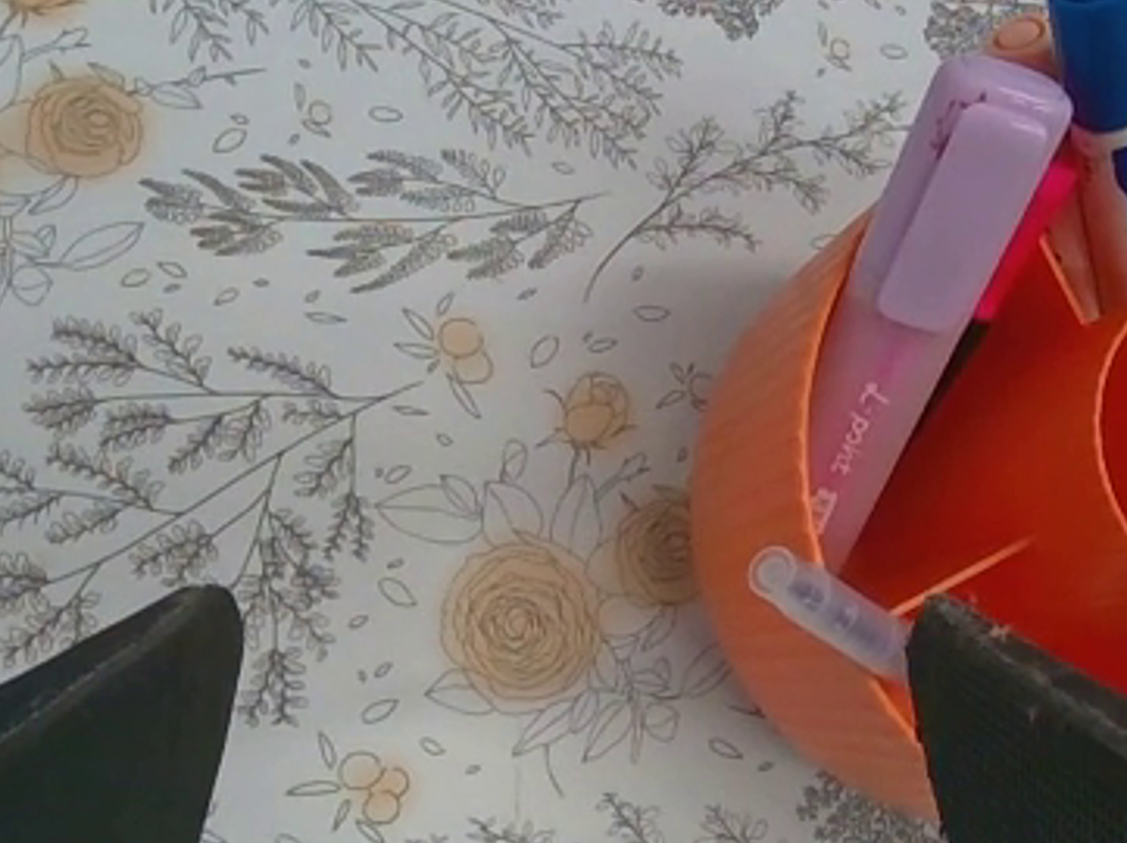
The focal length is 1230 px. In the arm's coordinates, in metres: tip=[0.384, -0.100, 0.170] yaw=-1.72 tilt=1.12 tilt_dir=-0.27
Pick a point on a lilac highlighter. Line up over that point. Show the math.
Lilac highlighter: at (928, 291)
Where the gripper would land: (423, 686)
Error right in the picture ≈ 0.073 m
Error up in the picture ≈ 0.064 m
Picture right, in the arm's axes = (cos(yaw), sin(yaw)) = (cos(-1.72), sin(-1.72)) = (-0.149, -0.989)
Picture up, in the arm's axes = (-sin(yaw), cos(yaw)) = (0.989, -0.149)
Move = error right × picture right + error up × picture up = 0.073 × (-0.149, -0.989) + 0.064 × (0.989, -0.149) = (0.052, -0.082) m
Target = tip + move = (0.384, -0.100) + (0.052, -0.082) = (0.436, -0.182) m
Length of the move = √(0.052² + (-0.082)²) = 0.097 m
Lined up already (within 0.02 m)? 0.097 ≥ 0.02, so no
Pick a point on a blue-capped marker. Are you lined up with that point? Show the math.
Blue-capped marker: at (1112, 64)
Where the gripper would land: (423, 686)
Error right in the picture ≈ 0.092 m
Error up in the picture ≈ 0.094 m
Picture right, in the arm's axes = (cos(yaw), sin(yaw)) = (cos(-1.72), sin(-1.72)) = (-0.149, -0.989)
Picture up, in the arm's axes = (-sin(yaw), cos(yaw)) = (0.989, -0.149)
Move = error right × picture right + error up × picture up = 0.092 × (-0.149, -0.989) + 0.094 × (0.989, -0.149) = (0.079, -0.105) m
Target = tip + move = (0.384, -0.100) + (0.079, -0.105) = (0.463, -0.205) m
Length of the move = √(0.079² + (-0.105)²) = 0.131 m
Lined up (within 0.02 m)? 0.131 ≥ 0.02, so no
